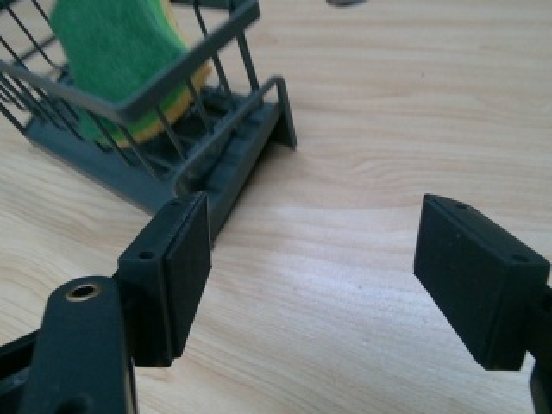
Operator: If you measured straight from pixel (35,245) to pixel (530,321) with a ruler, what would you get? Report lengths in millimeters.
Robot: about 283 millimeters
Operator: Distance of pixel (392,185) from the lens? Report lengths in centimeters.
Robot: about 22.2 centimeters
